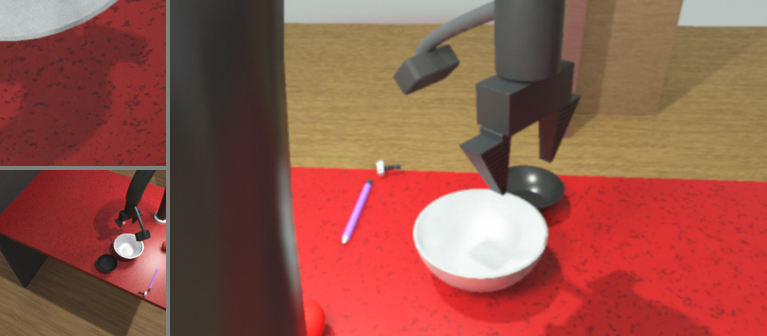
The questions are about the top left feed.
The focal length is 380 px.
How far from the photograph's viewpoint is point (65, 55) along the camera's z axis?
0.978 ft

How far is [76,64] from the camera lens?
307mm

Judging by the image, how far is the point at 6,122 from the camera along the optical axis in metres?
0.347

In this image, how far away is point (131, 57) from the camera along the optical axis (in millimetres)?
312

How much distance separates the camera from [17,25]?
20.5 cm
